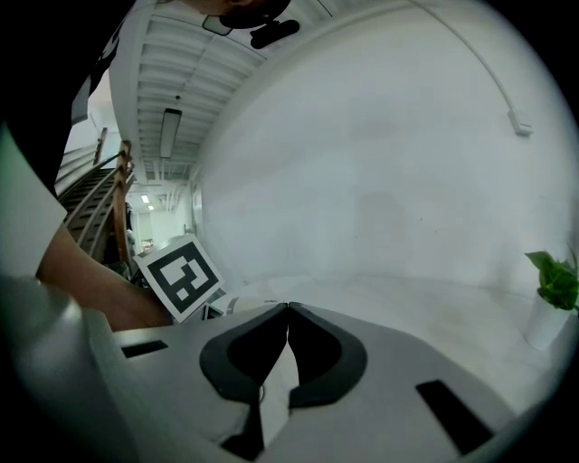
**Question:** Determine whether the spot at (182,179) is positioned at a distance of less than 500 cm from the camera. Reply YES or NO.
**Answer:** YES

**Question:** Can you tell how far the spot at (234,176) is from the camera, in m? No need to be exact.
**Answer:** Estimated at 1.20 m.

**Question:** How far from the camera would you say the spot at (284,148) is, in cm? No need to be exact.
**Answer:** About 75 cm from the camera.

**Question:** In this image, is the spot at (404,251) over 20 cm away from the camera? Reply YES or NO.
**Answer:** YES

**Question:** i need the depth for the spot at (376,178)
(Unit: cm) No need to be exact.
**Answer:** Maybe 45 cm.

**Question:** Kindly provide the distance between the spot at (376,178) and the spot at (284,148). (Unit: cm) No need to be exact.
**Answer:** ~56 cm

